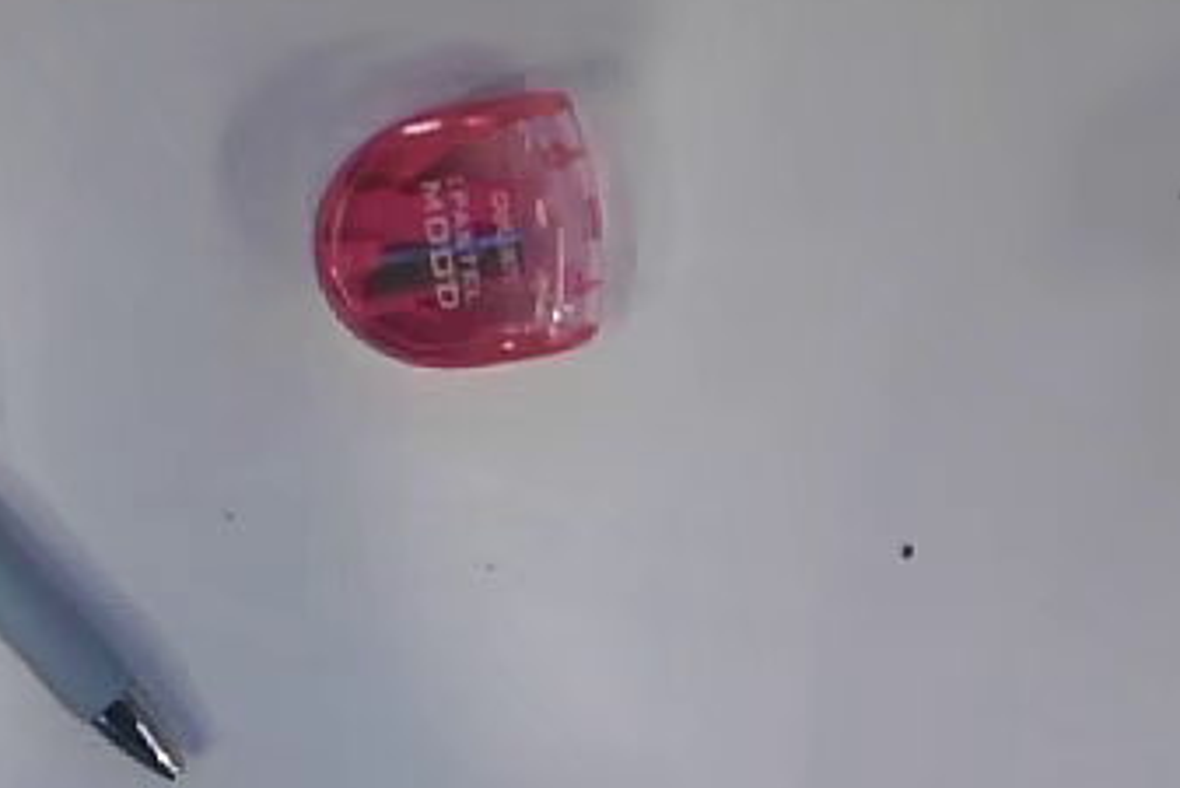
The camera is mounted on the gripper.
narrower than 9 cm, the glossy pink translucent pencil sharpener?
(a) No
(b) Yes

b

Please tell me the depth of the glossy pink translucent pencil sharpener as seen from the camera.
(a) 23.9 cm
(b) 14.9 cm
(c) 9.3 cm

a

